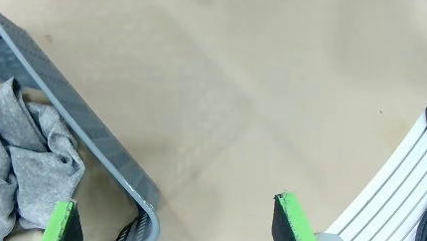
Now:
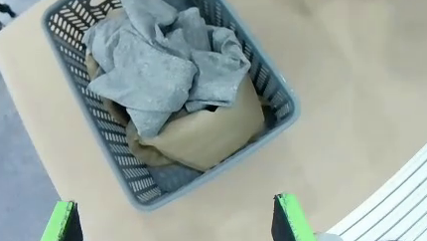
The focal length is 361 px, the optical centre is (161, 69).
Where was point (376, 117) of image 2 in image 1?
[295, 165]
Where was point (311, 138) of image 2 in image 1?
[208, 207]
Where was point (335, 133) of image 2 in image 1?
[239, 196]
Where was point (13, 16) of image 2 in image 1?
out of view
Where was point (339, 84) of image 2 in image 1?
[238, 131]
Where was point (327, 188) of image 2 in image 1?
out of view
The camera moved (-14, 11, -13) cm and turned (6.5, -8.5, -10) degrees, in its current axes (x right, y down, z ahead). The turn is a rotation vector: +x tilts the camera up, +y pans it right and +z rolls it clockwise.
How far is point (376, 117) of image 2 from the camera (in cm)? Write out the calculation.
Same point in image 1: (295, 165)
Lens distortion: too large to triangulate
Estimated depth ~ 47.2 cm
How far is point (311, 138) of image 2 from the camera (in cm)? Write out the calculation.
Same point in image 1: (208, 207)
Lens distortion: too large to triangulate
Estimated depth ~ 48.7 cm
